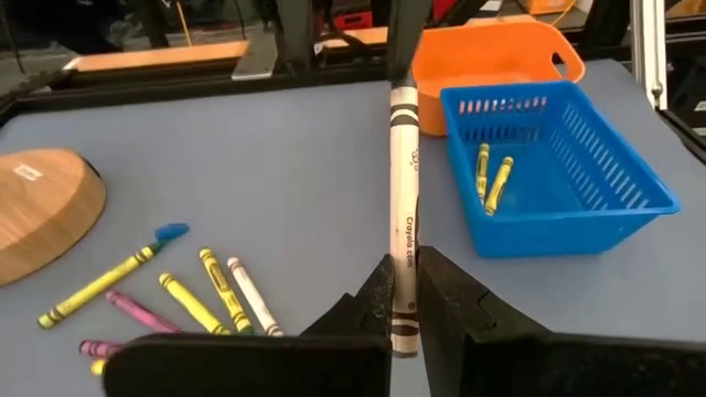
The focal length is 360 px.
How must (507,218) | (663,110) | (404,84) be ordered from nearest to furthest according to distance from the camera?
1. (404,84)
2. (507,218)
3. (663,110)

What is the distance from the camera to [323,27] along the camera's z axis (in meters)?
0.45

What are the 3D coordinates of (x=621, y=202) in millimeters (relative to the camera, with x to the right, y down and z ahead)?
(175, 0, 234)

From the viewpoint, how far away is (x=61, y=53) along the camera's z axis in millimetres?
2594

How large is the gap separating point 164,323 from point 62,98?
38.8cm

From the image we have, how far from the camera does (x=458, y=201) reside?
28.9 centimetres

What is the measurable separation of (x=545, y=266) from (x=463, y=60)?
24.1 centimetres

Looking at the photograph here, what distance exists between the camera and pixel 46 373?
0.22m

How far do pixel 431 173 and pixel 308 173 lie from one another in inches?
4.36

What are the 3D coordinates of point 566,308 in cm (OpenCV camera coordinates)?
(13.1, 6.6, 22.0)

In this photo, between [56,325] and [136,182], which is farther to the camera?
[136,182]

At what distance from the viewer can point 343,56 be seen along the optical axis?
45.8 cm

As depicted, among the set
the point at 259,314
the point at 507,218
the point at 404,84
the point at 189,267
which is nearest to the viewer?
the point at 404,84

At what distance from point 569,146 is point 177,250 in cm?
32.7

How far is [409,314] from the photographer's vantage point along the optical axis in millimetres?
92

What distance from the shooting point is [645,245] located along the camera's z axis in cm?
24.7

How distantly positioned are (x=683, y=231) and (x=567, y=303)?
115 mm

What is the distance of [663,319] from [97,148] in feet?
1.67

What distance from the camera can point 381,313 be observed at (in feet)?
0.21

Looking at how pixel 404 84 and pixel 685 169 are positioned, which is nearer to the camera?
pixel 404 84

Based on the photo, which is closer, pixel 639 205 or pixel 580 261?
pixel 639 205

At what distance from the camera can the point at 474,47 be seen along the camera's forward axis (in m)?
0.37

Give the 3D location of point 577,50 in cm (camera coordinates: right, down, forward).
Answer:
(26.5, -18.3, 42.4)
